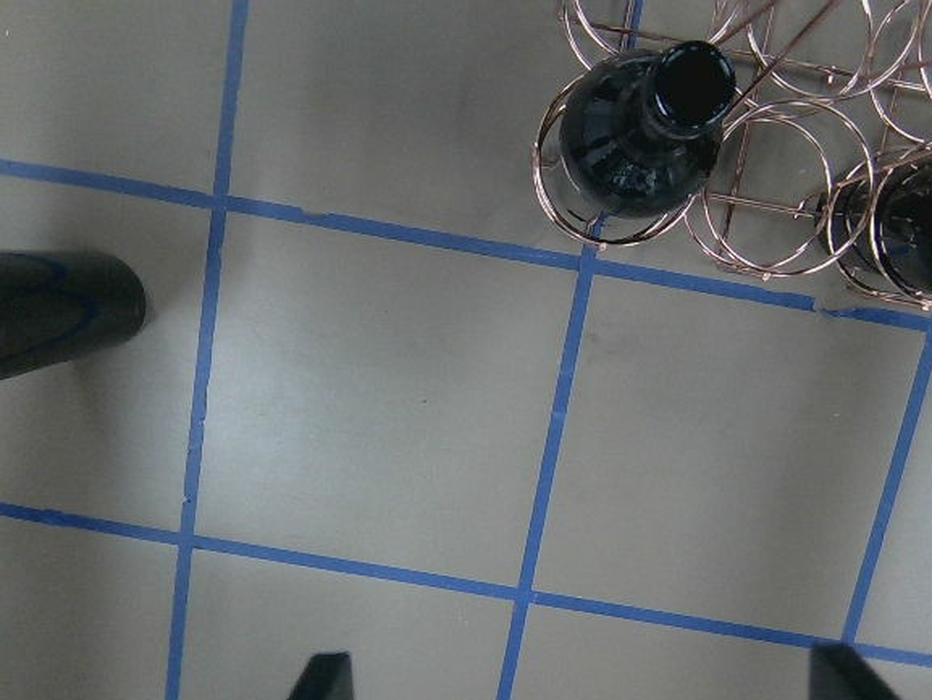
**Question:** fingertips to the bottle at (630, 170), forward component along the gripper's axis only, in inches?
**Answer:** 6.5 in

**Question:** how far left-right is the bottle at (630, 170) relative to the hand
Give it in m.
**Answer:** 0.033 m right

